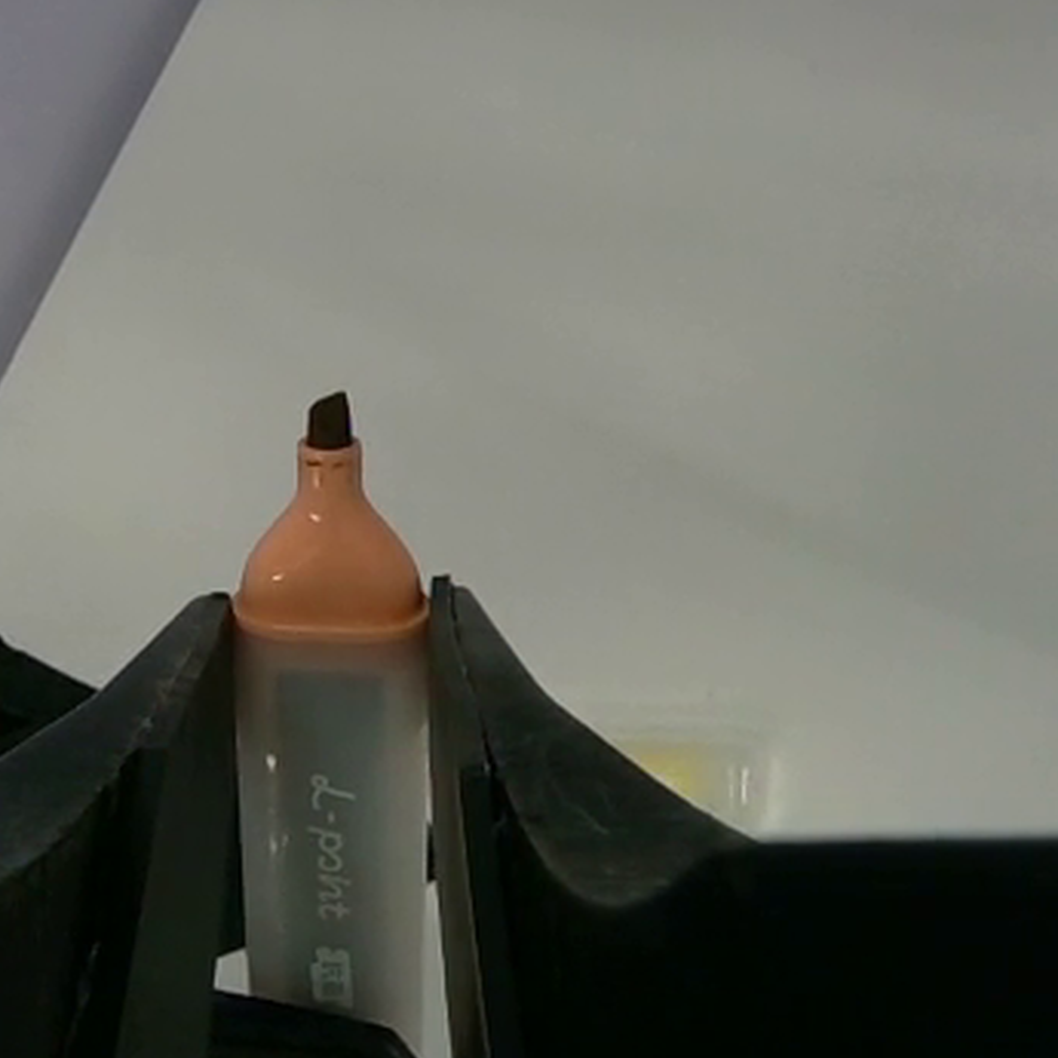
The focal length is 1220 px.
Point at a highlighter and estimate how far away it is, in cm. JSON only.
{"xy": [326, 605], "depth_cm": 13.7}
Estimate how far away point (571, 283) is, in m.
0.43
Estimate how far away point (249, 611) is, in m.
0.14
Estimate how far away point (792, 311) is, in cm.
37.3
